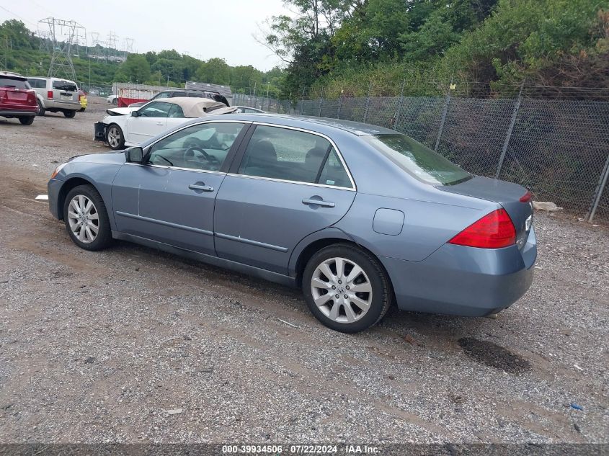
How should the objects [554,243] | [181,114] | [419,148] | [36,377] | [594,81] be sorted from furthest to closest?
[181,114] → [594,81] → [554,243] → [419,148] → [36,377]

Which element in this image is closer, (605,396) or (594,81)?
(605,396)

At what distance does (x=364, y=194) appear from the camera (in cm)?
352

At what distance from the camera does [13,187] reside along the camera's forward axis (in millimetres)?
7668

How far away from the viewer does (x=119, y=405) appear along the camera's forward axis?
2.66 metres

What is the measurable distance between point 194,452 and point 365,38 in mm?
29423

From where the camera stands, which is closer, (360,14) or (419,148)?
(419,148)

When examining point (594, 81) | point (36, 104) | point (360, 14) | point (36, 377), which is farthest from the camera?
point (360, 14)

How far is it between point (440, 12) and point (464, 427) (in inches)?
952

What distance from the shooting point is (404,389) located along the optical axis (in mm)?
3039

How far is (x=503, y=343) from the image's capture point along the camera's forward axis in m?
3.80

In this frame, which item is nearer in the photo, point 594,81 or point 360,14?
point 594,81

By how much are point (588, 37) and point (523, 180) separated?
3.48 metres

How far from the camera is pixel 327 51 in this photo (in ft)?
113

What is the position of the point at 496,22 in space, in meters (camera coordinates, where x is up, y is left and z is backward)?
(5.78, -5.42, -13.25)

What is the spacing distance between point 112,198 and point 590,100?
9.85 meters

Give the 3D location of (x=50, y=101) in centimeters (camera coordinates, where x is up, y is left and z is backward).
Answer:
(593, 1193, -2214)

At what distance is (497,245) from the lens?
10.5ft

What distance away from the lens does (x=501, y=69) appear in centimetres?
1217

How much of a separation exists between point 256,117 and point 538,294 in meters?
3.41

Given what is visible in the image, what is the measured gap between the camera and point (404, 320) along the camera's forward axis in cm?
405

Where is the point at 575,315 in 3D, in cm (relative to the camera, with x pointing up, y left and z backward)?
(-83, -259, -450)

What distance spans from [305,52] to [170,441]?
119 ft
